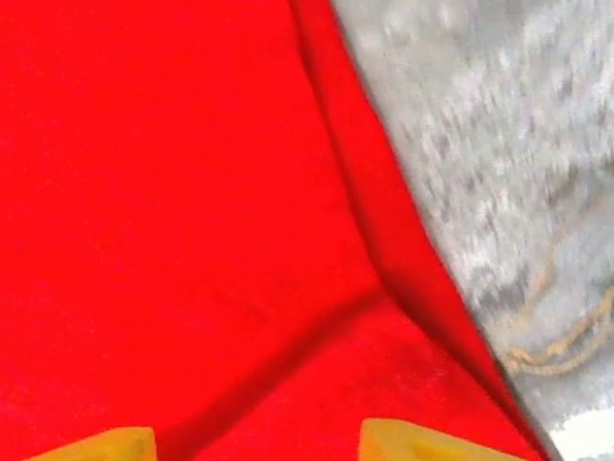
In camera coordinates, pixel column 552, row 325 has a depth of 16.6 cm.
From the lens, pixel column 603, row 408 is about 16.9 cm away.
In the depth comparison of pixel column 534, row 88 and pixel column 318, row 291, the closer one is pixel column 534, row 88.
